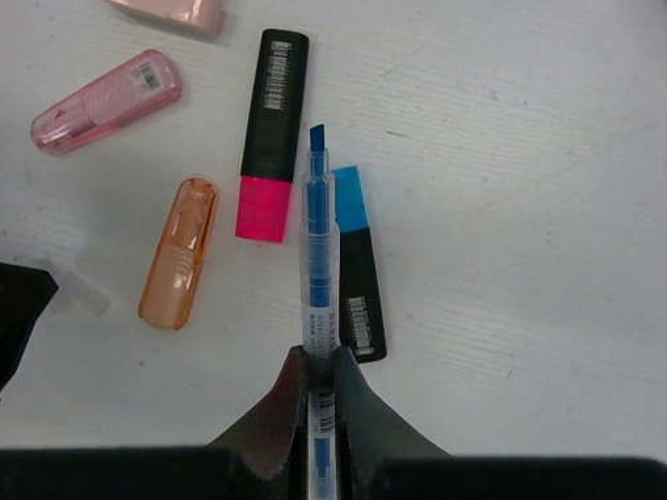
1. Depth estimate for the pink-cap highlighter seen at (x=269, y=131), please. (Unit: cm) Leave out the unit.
26.2
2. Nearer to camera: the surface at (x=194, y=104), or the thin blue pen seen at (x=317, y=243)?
thin blue pen seen at (x=317, y=243)
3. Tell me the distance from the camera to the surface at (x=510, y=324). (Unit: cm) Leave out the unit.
28.3
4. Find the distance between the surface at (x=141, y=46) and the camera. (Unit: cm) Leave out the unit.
27.5
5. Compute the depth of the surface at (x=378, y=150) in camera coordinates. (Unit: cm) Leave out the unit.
27.5
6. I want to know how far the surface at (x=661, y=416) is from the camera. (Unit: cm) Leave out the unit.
28.5
